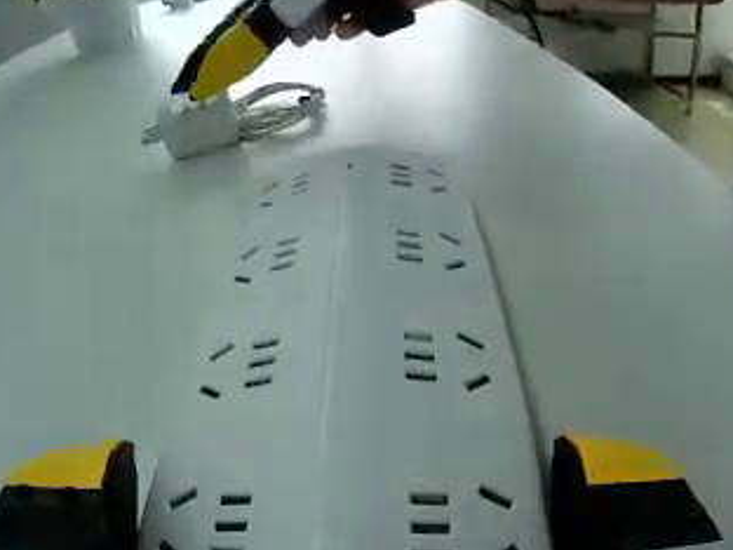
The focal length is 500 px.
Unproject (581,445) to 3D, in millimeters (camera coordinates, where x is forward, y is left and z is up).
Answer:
(100, -48, -39)

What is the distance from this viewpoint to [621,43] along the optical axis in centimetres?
212.4

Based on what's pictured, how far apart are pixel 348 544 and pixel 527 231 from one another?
0.517 feet

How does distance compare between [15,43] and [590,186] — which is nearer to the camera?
[590,186]

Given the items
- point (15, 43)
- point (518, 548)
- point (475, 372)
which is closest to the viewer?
point (518, 548)

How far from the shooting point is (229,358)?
0.136 m

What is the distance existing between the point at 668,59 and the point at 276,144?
2.733 m

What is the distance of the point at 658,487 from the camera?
0.082 metres

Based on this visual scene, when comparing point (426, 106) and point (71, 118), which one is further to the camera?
point (71, 118)

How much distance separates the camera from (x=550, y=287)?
0.182 metres

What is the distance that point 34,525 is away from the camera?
0.224 feet

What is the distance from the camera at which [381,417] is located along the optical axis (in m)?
0.117

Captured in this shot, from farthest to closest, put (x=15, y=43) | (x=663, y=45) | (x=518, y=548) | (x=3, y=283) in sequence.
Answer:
1. (x=663, y=45)
2. (x=15, y=43)
3. (x=3, y=283)
4. (x=518, y=548)

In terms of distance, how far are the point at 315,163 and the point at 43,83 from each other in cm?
66.7

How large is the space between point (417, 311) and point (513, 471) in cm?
5.6

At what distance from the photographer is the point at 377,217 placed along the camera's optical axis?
17.9 centimetres

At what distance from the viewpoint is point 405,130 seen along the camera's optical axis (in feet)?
0.992

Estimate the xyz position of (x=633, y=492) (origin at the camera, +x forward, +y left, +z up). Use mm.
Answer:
(83, -53, -45)

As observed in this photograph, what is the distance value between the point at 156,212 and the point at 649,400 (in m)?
0.249

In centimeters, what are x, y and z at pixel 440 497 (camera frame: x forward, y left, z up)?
(10.1, -1.7, -4.9)

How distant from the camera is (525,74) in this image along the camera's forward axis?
0.370 metres

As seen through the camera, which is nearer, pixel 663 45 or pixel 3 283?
pixel 3 283

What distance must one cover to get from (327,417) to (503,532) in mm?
50
